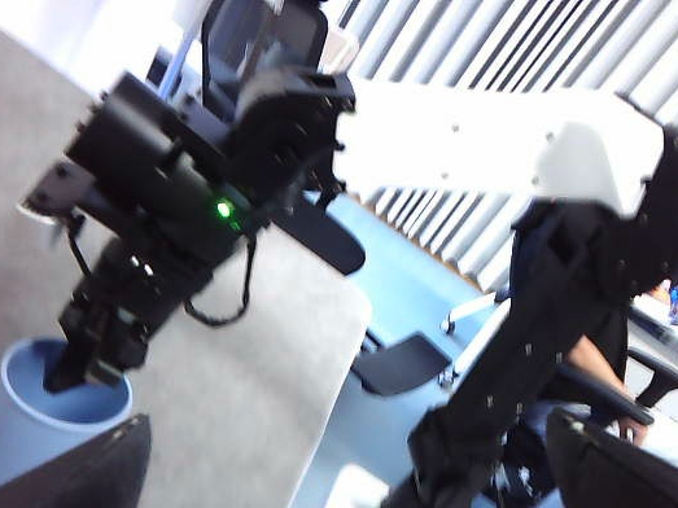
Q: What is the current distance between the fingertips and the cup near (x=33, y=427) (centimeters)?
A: Roughly 30.2 cm
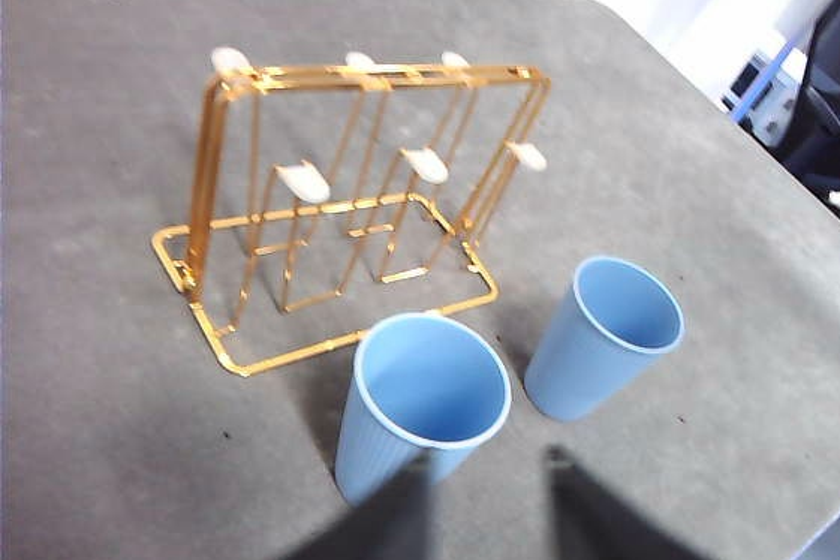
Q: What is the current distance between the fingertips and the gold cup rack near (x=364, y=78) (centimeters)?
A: Roughly 29.0 cm
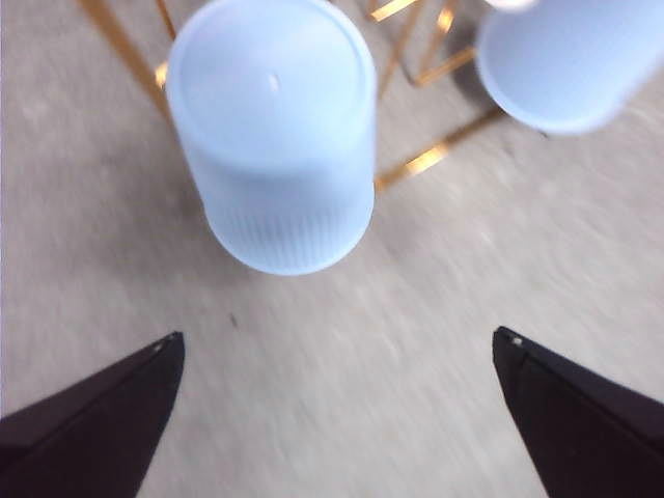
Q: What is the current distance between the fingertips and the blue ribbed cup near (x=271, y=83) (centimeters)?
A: Roughly 7.6 cm
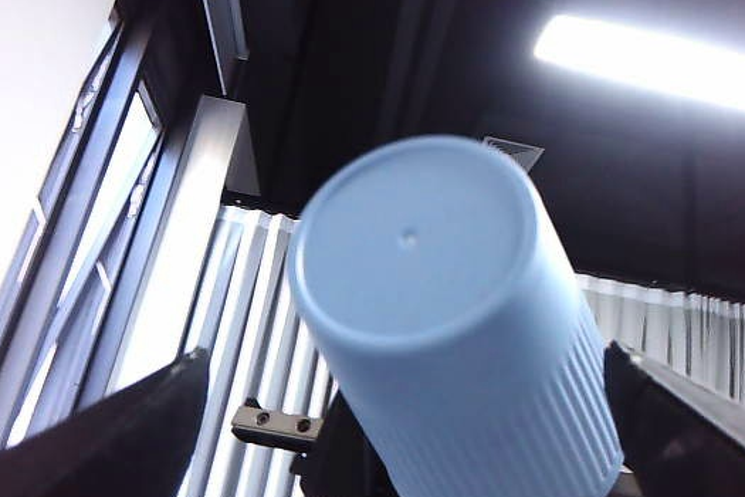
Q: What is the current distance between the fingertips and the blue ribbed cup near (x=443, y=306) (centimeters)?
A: Roughly 1.4 cm
